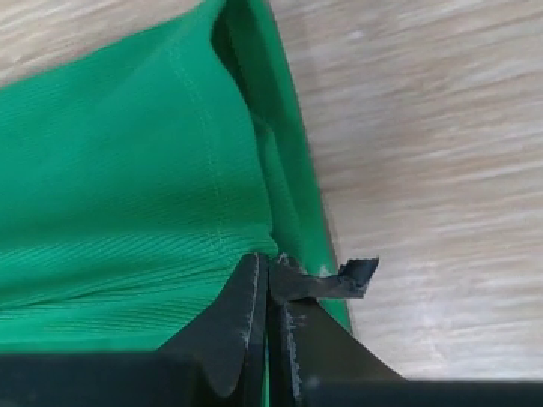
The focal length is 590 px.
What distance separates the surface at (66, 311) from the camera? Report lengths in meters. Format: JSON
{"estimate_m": 0.250}

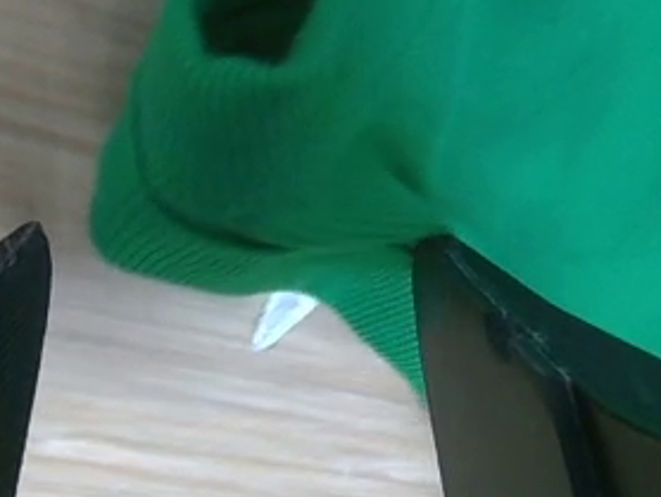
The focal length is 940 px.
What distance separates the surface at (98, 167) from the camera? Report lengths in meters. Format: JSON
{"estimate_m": 0.149}

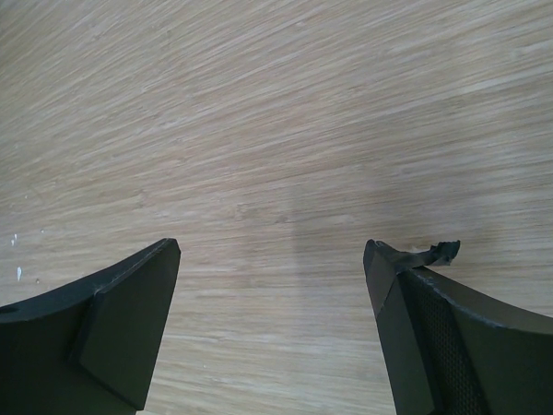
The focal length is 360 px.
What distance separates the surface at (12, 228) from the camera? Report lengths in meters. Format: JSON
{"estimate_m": 0.436}

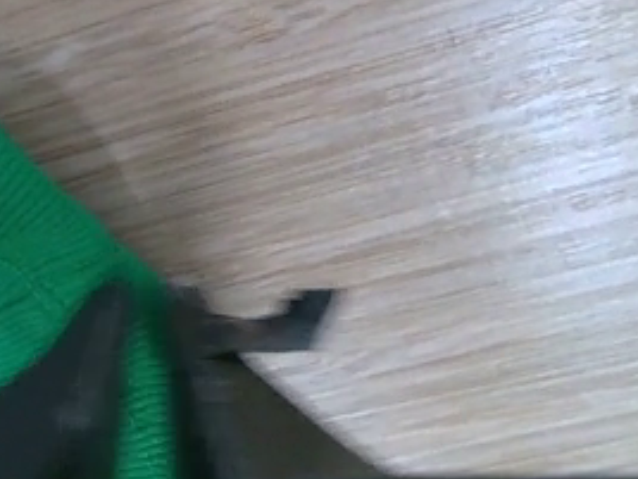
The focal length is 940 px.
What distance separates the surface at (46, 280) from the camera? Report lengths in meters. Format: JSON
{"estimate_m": 0.151}

